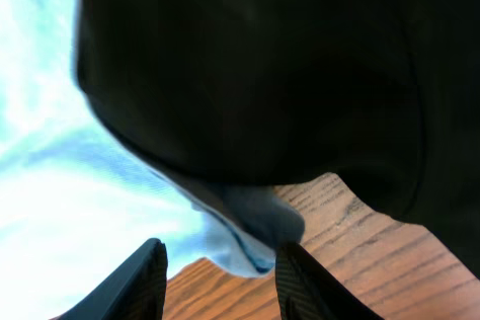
> Which way does the blue fabric seen at (32,203) travel if it's shoved outward, away from the photo's middle, right or left?
Left.
> Suppose a camera move to centre the blue fabric seen at (32,203) is too large. Which side of centre will the blue fabric seen at (32,203) end up on, right or left?
Right.
